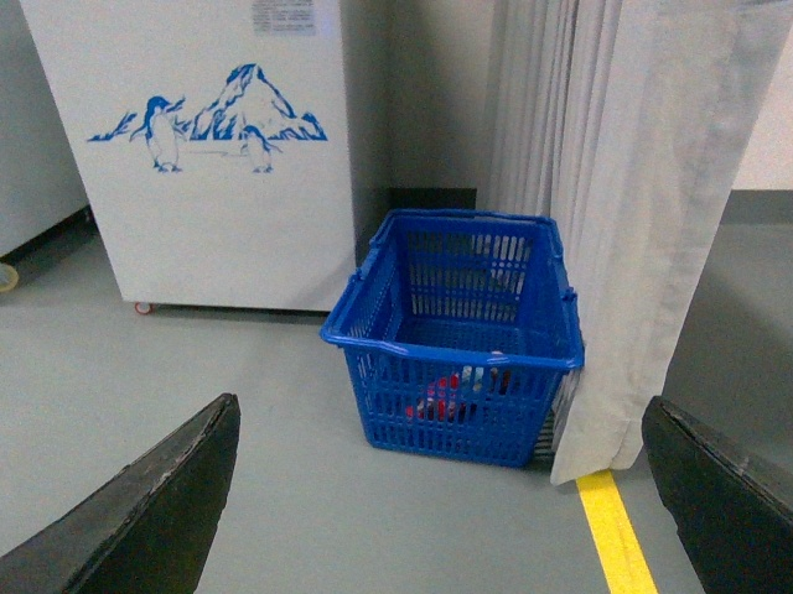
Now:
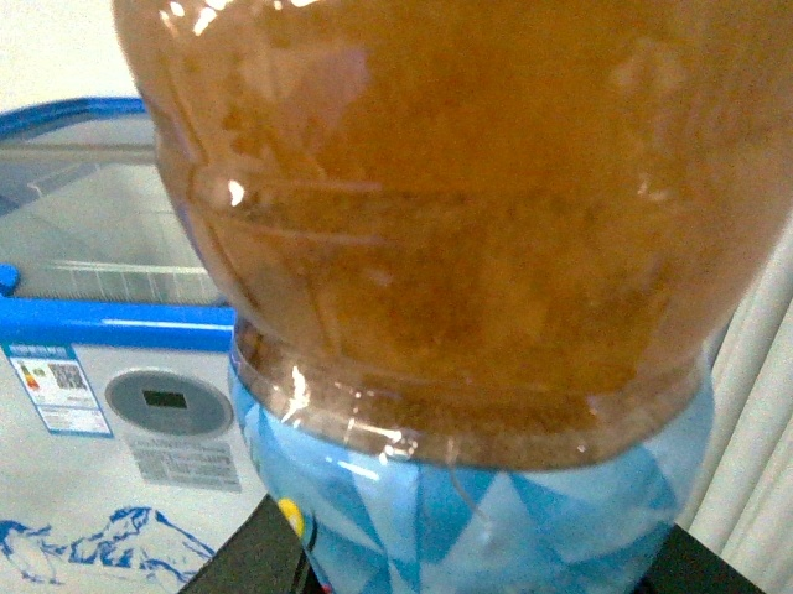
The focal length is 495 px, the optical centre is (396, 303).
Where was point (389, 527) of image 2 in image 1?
out of view
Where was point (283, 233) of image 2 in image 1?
out of view
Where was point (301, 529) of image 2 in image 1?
moved
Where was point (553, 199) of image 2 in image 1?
out of view
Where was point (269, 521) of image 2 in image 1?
on the gripper
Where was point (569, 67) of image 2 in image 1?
out of view
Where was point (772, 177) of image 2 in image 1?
out of view
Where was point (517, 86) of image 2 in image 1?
out of view
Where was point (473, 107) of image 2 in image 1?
out of view
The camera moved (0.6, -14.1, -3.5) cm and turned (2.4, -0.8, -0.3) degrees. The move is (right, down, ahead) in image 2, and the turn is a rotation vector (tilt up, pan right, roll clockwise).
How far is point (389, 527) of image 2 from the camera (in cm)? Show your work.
Same point in image 1: out of view, so can't triangulate
Estimated depth ≈ 5.1 cm
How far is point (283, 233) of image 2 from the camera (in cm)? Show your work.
Same point in image 1: out of view, so can't triangulate
Estimated depth ≈ 7.8 cm
